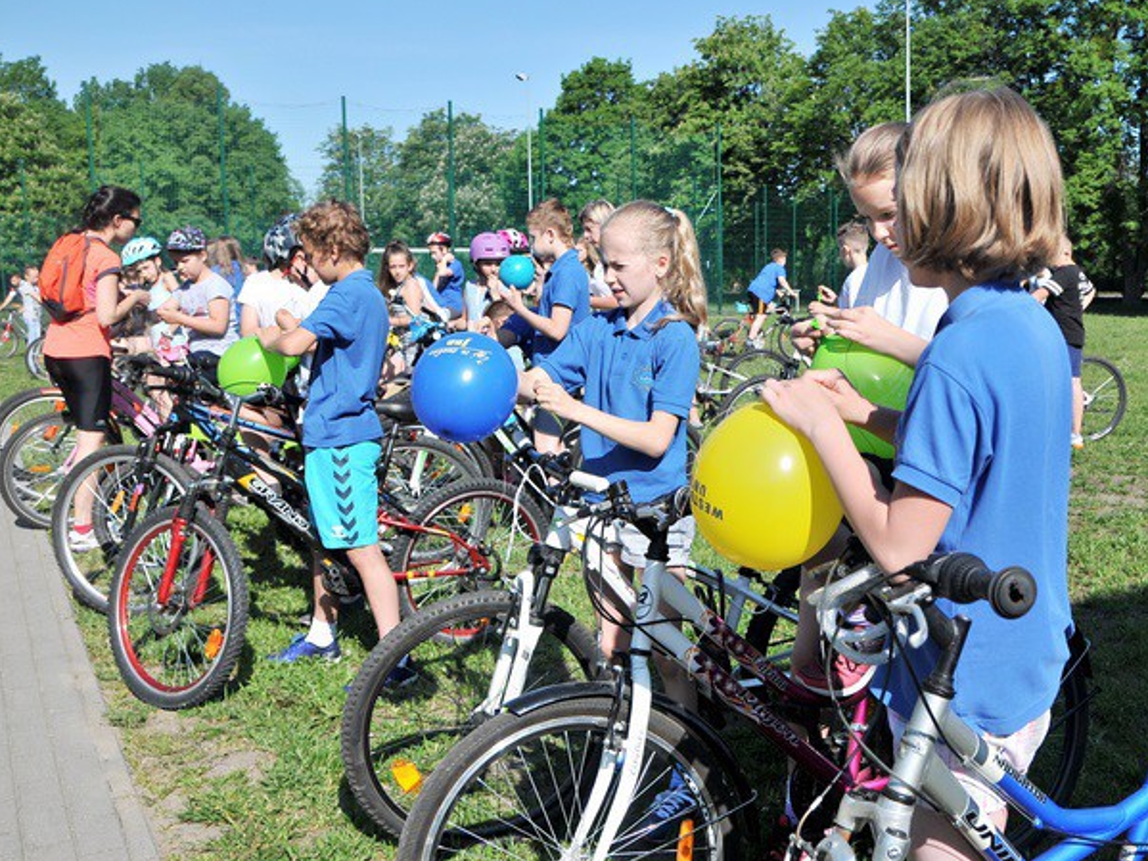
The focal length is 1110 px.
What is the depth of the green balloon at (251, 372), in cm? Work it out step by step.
Edges: (217, 365), (294, 365)
Real size ≈ 35.8 cm
Apparent size = 294 − 217 = 77 px
Distance = focal length × real size / apparent size = 1110 × 35.8 / 77 = 516.1 cm
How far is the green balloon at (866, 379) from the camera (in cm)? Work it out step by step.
Edges: (887, 355), (863, 455)
Real size ≈ 24.6 cm
Apparent size = √((887 − 863)² + (455 − 355)²) = 103 px
Distance = focal length × real size / apparent size = 1110 × 24.6 / 103 = 265.1 cm
